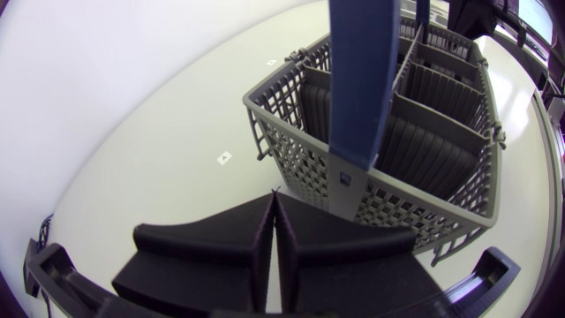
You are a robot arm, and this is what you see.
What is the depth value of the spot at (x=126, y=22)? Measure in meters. Approximately 0.329 meters.
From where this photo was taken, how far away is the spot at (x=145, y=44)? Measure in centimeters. Approximately 39.8 centimeters.
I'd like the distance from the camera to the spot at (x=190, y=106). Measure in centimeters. Approximately 35.8 centimeters.
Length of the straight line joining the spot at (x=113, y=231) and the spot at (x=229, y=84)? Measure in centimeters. Approximately 34.0 centimeters.
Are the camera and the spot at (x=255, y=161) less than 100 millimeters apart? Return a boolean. False
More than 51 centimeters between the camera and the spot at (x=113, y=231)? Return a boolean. False
